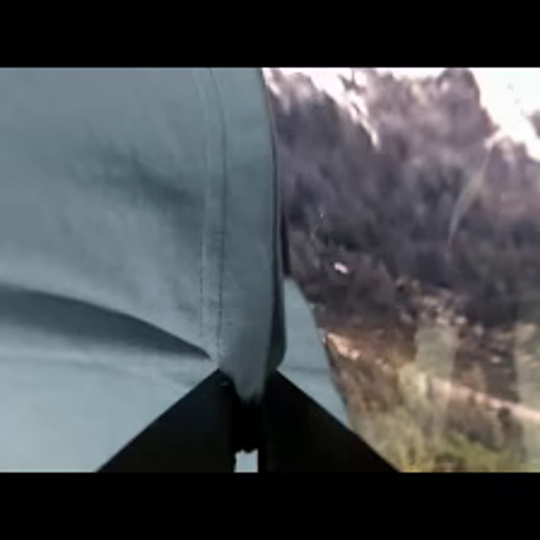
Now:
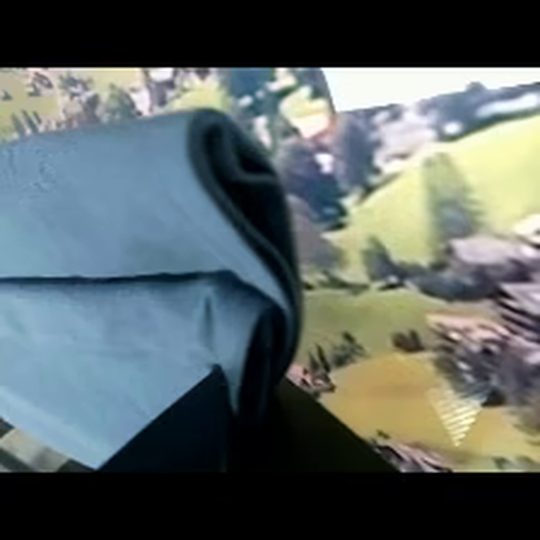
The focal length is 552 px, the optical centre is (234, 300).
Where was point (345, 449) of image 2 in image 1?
on the gripper
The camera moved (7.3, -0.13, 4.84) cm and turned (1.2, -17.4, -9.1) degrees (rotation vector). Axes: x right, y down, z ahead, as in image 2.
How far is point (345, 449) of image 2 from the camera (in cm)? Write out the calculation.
Same point in image 1: it moves with the camera, so can't triangulate
Depth by eye ~ 12.8 cm
